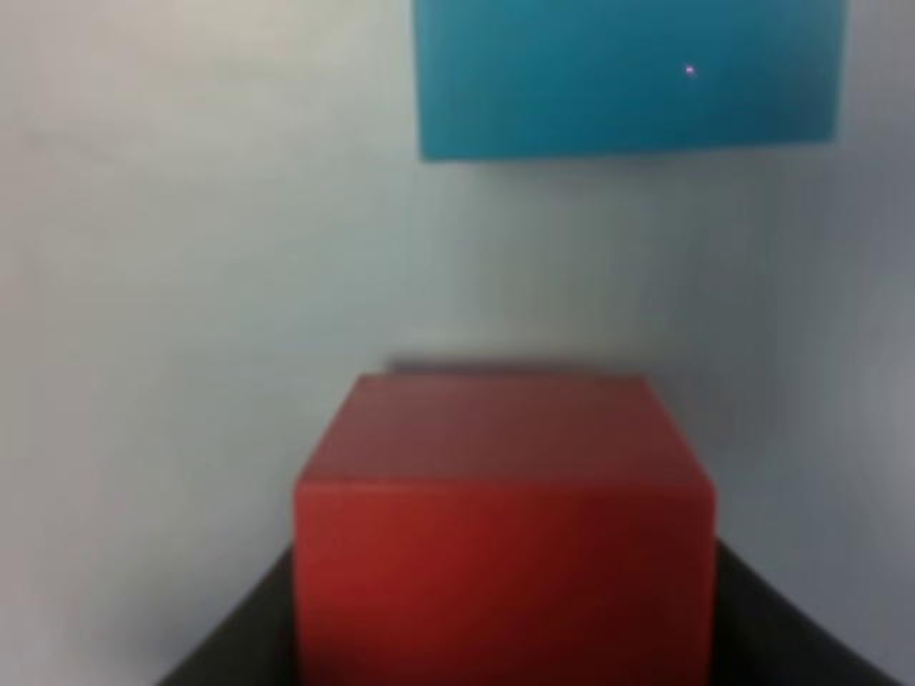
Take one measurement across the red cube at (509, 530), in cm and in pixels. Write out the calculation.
True size: about 4.1 cm
Opposite edges: (296, 530), (714, 530)
Size in pixels = 714 - 296 = 418 px
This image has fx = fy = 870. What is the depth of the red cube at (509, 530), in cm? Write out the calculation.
Depth = focal length * true size / size in pixels = 870 * 4.1 / 418 = 8.5 cm
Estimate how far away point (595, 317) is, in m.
0.114
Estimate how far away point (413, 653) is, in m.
0.089
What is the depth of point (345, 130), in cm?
10.6
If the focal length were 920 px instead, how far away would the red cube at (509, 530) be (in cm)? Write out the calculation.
Depth = focal length * true size / size in pixels = 920 * 4.1 / 418 = 9.0 cm
